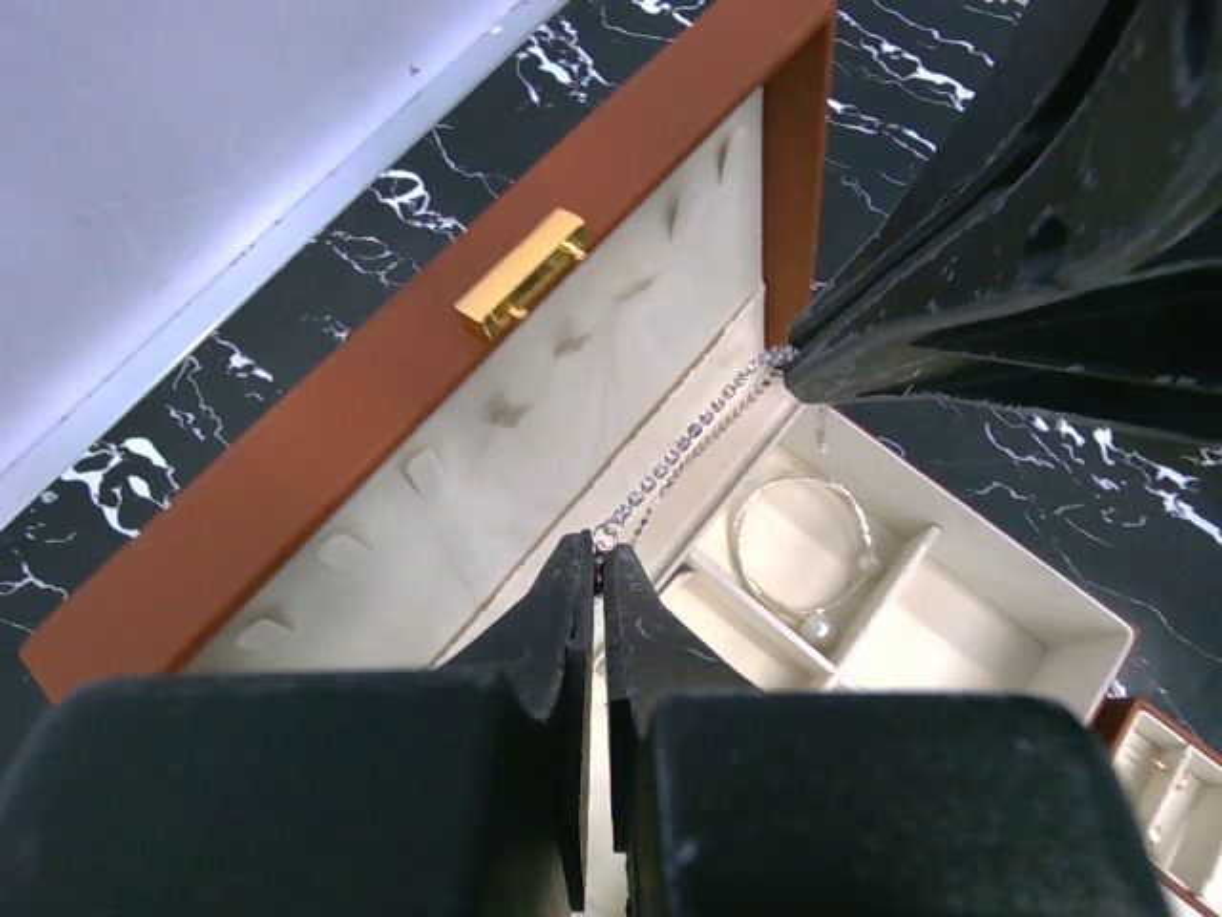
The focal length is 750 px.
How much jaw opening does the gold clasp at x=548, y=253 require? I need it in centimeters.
Looks like 1.1 cm.
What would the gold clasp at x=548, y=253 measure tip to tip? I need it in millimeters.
It's about 33 mm long.
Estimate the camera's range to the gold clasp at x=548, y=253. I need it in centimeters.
I'd say 15.2 cm.
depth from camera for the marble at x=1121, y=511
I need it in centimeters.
Looks like 38.4 cm.
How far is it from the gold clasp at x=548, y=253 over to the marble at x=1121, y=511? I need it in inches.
roughly 14.5 in
